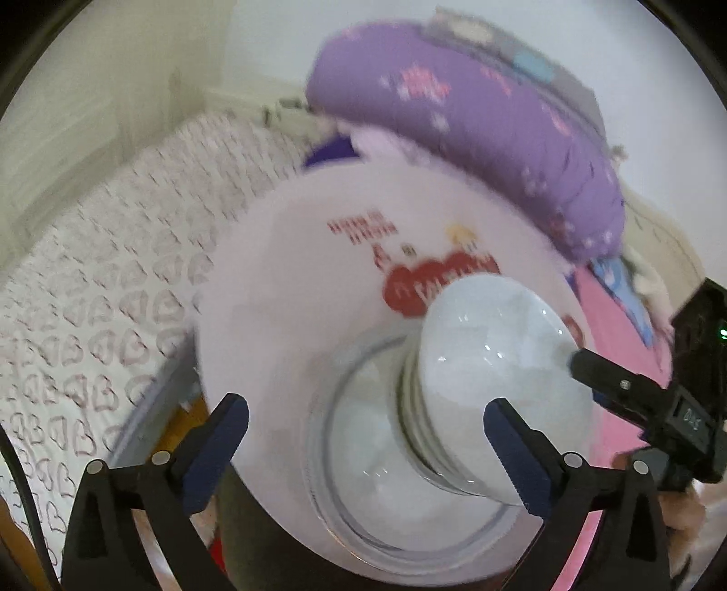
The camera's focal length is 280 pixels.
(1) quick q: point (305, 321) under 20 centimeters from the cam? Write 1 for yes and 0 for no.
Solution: 0
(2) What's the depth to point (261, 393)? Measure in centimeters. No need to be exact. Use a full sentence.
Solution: Relative to the camera, point (261, 393) sits at a depth of 27 centimeters.
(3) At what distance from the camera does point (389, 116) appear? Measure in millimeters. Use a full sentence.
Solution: Along the camera's viewing axis, point (389, 116) is 665 millimeters out.
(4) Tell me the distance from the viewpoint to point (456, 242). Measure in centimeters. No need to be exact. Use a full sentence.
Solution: The camera sees point (456, 242) at a depth of 48 centimeters.
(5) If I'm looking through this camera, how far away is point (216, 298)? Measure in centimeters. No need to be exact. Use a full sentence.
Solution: Measured from the camera, point (216, 298) is 30 centimeters away.
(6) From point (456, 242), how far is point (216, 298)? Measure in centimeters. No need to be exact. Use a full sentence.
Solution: Measured in 3D, the distance from point (456, 242) to point (216, 298) is 39 centimeters.
